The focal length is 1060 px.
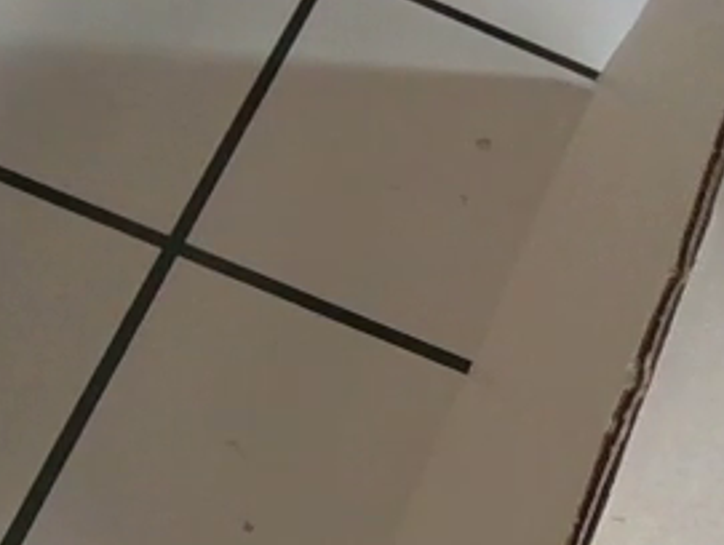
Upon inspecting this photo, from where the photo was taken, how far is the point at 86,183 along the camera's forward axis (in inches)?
10.31

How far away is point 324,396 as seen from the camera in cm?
24.4

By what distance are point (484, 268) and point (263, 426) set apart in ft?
0.23

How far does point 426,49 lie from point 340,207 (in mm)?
57

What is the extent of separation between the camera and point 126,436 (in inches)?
9.22

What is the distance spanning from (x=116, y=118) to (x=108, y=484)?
0.09 m

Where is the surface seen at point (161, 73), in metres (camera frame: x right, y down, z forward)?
(-0.050, -0.050, 0.279)

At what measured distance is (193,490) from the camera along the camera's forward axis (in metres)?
0.23

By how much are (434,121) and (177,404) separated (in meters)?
0.10

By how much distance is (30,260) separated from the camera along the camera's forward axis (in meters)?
0.25

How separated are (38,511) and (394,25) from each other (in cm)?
15.8

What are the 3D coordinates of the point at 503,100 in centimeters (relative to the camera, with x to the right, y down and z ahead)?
(3.9, -4.7, 29.1)

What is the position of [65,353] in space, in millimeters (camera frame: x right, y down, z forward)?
(-65, 19, 241)

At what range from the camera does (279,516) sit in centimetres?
23.0

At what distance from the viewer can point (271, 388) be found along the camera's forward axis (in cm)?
24.4

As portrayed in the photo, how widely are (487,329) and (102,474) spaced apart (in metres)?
0.10

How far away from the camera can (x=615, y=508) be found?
0.10 metres

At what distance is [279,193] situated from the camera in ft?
0.88
